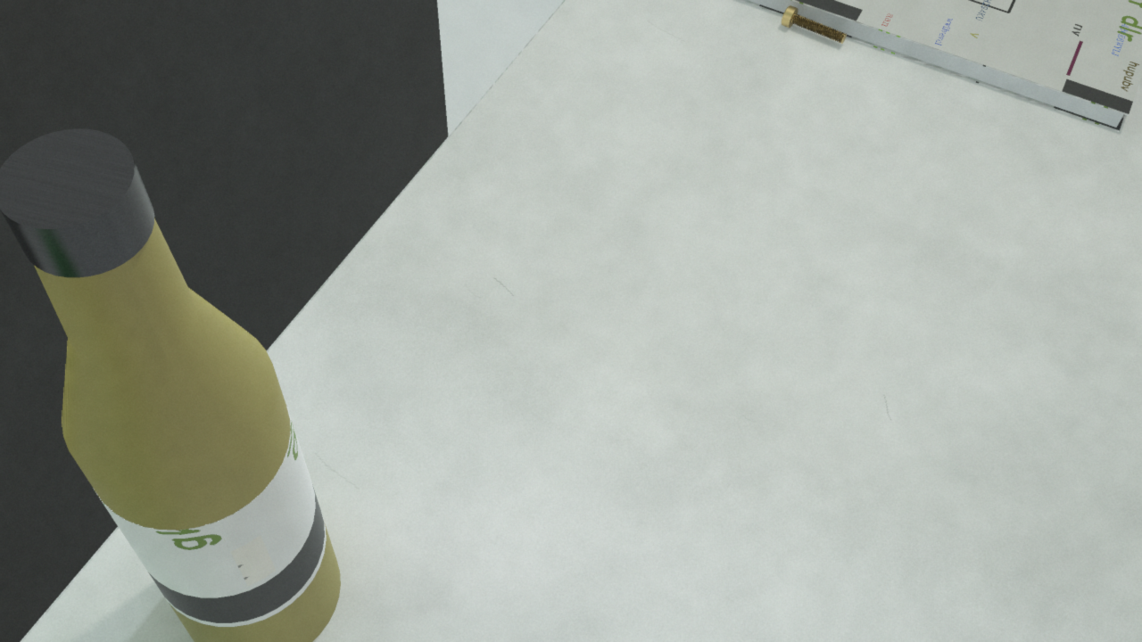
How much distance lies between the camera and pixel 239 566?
0.363 metres

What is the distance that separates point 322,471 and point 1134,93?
44.9 cm

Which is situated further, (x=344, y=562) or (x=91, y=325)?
(x=344, y=562)

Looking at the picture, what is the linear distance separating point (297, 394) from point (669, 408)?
0.521 ft

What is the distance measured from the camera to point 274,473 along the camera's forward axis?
34.5 centimetres

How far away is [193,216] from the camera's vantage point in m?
1.026

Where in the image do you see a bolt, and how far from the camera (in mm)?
(810, 25), 634 mm

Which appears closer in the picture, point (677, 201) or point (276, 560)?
point (276, 560)

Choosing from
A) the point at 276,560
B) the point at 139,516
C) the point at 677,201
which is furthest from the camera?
the point at 677,201

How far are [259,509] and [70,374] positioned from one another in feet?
0.233

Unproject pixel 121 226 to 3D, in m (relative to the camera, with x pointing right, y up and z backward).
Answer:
(-0.100, 0.021, -0.259)

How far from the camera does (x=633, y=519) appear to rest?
468 millimetres

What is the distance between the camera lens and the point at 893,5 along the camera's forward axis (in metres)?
0.637

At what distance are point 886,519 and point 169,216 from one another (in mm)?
725

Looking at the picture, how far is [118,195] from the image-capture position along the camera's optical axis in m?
0.256

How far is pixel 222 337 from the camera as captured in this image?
0.314 m

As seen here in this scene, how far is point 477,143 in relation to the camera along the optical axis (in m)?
0.586

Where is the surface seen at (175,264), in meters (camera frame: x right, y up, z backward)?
(-0.099, 0.014, -0.291)
